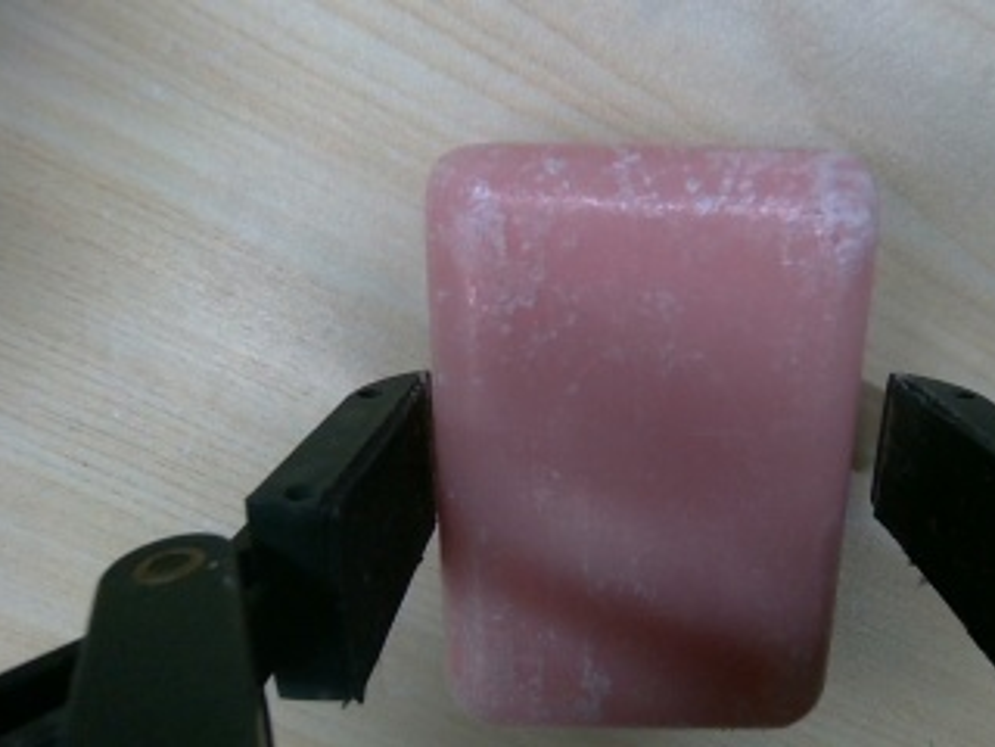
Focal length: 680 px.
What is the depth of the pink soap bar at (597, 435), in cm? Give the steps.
Actual size ≈ 4.4 cm
Opposite edges: (436, 435), (853, 435)
Apparent size = 853 - 436 = 417 px
Depth = focal length * actual size / apparent size = 680 * 4.4 / 417 = 7.2 cm
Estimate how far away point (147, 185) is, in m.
0.10
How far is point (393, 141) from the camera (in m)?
0.10
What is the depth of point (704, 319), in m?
0.07
